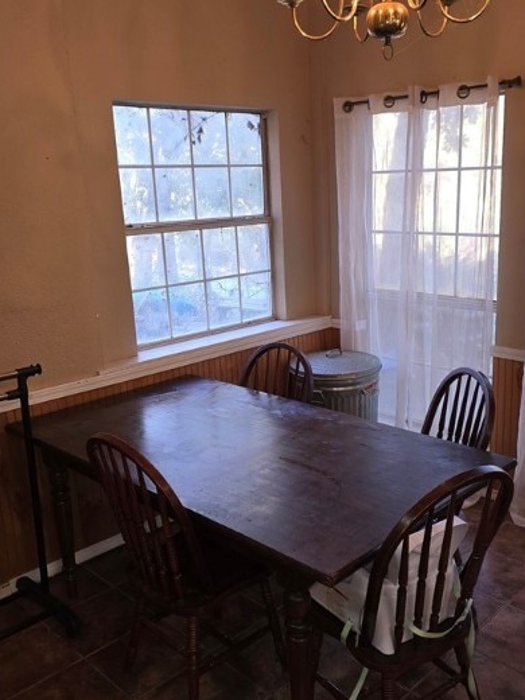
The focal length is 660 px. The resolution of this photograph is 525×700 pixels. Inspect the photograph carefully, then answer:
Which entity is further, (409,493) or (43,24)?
(43,24)

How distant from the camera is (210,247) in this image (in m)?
3.51

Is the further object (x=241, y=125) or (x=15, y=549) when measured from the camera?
(x=241, y=125)

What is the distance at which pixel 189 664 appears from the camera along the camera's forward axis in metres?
2.00

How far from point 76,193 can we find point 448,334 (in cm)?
191

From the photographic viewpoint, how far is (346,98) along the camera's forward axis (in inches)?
140

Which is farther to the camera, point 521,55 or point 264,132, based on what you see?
point 264,132

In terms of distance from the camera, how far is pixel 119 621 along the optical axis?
2.59 meters

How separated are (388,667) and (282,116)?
2898 millimetres

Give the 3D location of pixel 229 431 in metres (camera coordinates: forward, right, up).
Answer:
(2.49, -0.12, -0.31)

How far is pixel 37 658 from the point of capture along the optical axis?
94.7 inches

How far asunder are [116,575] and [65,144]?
1.86 metres

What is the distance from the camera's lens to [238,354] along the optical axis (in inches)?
139

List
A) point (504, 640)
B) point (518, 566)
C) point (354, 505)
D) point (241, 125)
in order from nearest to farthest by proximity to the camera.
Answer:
point (354, 505)
point (504, 640)
point (518, 566)
point (241, 125)

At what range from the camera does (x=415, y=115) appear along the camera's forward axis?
10.5 ft

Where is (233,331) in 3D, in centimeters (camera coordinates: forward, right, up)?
(366, -16, 10)

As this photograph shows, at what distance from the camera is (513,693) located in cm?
209

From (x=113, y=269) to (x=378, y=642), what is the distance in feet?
6.64

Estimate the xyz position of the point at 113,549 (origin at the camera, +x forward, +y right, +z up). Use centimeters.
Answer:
(313, -70, -94)

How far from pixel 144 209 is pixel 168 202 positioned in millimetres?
146

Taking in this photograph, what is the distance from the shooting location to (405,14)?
1.79 metres

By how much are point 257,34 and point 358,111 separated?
2.19 ft

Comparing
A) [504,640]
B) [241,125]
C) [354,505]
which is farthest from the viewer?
[241,125]
